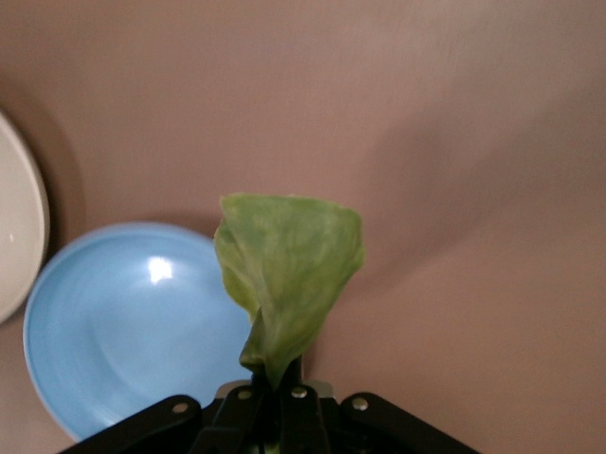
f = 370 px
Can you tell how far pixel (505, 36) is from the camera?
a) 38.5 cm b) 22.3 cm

b)

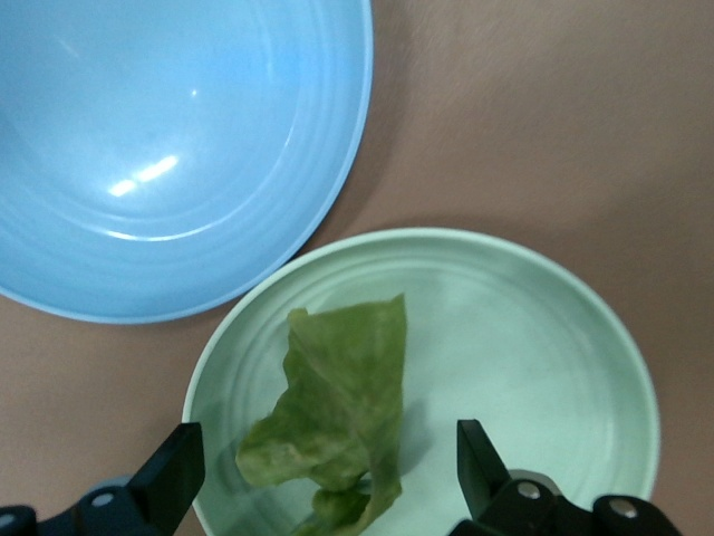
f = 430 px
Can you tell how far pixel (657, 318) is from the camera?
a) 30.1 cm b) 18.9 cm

b)

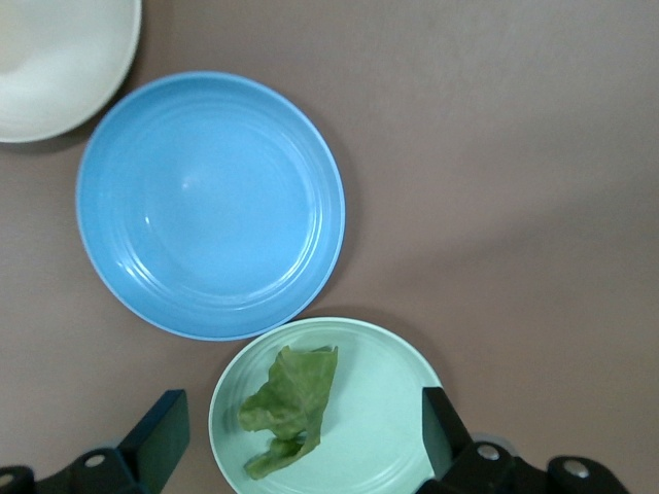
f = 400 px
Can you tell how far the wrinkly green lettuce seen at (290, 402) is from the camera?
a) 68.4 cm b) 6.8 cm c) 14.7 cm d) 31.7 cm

d)

